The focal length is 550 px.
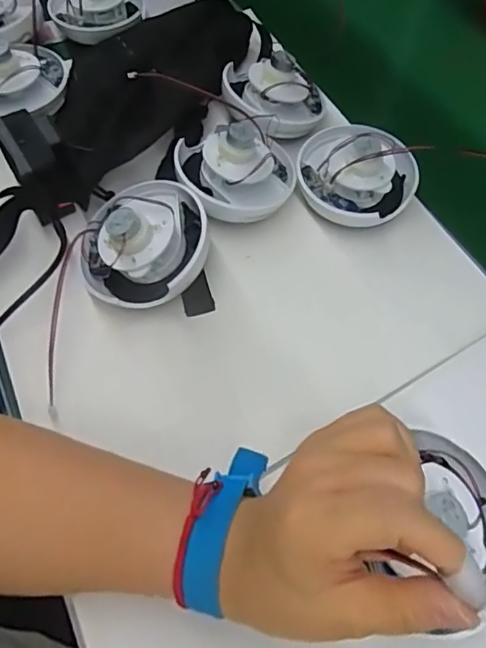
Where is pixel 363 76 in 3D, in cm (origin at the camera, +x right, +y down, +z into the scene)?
(24.1, -49.3, 100.7)

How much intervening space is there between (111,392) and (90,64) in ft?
1.163

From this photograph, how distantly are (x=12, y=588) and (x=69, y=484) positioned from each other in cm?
6.1

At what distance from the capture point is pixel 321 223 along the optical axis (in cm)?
48.4

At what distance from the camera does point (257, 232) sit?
47.8 centimetres

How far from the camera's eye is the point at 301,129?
50.7cm

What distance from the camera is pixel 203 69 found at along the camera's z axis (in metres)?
0.495

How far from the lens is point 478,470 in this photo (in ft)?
1.240

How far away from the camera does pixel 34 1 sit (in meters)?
0.541

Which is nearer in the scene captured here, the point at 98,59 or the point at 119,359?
the point at 119,359

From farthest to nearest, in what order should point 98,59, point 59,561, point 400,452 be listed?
point 98,59 → point 59,561 → point 400,452

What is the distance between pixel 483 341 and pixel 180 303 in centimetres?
24.4

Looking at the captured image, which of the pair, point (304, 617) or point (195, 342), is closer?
point (304, 617)

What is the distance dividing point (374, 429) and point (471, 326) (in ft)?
0.739

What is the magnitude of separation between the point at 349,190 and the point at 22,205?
27.2 cm

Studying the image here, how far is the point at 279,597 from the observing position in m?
0.273

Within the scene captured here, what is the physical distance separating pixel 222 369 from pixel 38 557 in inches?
6.75

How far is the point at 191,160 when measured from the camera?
497 millimetres

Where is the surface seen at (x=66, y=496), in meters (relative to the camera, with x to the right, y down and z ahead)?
(-0.094, 0.087, 0.334)

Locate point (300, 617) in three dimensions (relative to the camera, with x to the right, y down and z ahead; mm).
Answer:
(26, 120, 272)

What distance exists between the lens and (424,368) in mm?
443

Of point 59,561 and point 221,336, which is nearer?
point 59,561

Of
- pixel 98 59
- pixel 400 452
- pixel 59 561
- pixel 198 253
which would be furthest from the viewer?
pixel 98 59
